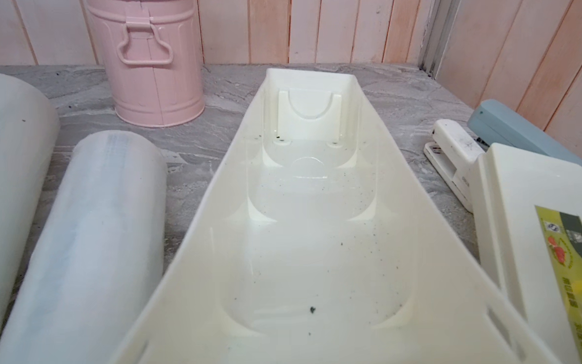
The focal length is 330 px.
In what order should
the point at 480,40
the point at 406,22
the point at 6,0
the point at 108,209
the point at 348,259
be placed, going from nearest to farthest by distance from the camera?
1. the point at 108,209
2. the point at 348,259
3. the point at 6,0
4. the point at 480,40
5. the point at 406,22

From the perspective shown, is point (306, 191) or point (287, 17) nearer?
point (306, 191)

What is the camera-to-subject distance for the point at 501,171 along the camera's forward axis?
218 mm

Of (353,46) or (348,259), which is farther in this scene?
(353,46)

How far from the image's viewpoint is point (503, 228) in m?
0.192

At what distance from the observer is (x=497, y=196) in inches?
8.23

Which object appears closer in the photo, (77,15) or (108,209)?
(108,209)

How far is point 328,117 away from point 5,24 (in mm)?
427

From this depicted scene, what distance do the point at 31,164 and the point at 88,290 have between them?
13.0cm

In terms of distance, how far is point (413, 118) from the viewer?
1.329 ft

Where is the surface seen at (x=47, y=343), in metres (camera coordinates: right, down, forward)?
(-0.093, 0.059, 0.139)

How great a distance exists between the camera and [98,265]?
16.7 cm

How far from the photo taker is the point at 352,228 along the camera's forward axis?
0.252 metres

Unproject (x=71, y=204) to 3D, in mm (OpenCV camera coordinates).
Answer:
(-116, 12, 193)

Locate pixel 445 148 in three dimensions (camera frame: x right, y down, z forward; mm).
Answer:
(152, -30, 310)

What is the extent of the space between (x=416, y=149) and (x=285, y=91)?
15.7 centimetres

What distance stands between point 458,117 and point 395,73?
13.8cm

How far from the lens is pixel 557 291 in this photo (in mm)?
159

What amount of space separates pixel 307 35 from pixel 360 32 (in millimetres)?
98

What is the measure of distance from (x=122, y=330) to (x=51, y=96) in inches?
13.23

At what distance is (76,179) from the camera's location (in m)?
0.207

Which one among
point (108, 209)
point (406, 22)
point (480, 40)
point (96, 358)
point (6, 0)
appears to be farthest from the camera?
point (406, 22)

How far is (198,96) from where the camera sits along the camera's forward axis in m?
0.374
